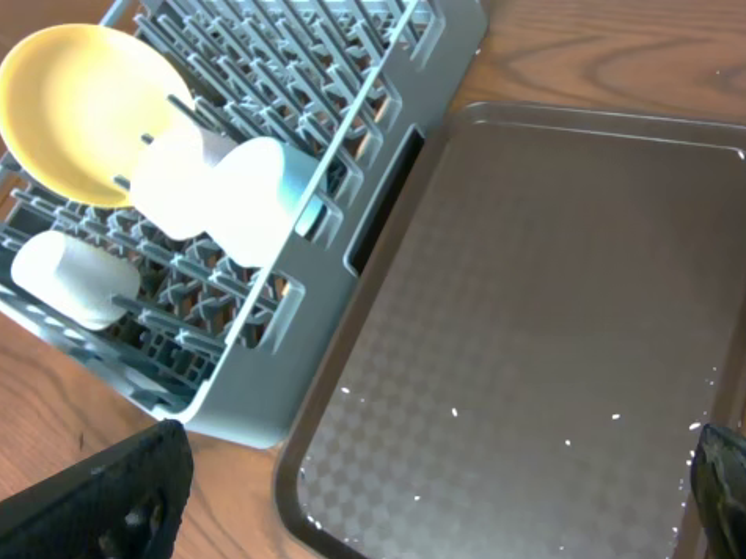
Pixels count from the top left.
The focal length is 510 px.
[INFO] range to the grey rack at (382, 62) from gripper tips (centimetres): 39.6
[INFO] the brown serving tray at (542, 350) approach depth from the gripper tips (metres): 0.252
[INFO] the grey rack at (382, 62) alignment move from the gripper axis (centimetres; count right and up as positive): -4.7, 6.1
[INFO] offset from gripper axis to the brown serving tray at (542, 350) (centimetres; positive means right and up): 7.8, -13.4
